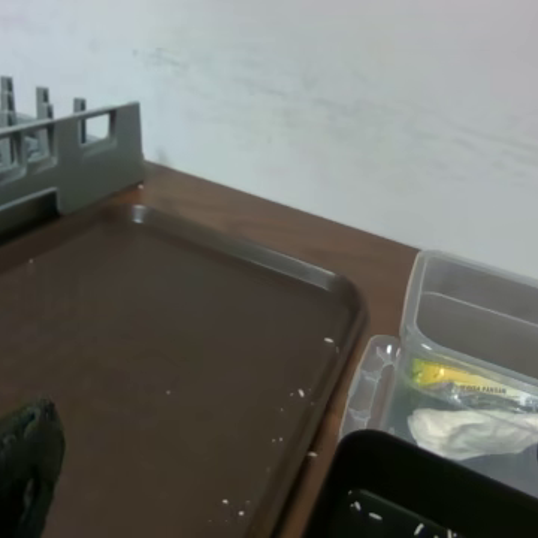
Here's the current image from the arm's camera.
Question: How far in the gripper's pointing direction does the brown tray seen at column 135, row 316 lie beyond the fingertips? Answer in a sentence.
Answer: Along the gripper's pointing direction, the brown tray lies ahead of the fingertips by 10.2 inches.

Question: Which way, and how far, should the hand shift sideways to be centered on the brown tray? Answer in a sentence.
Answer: The side offset from the fingertips to the brown tray works out to 5.0 inches left.

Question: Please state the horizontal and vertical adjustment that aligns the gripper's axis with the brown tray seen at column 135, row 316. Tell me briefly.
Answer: Move the gripper 5.0 inches left and 4.8 inches down.

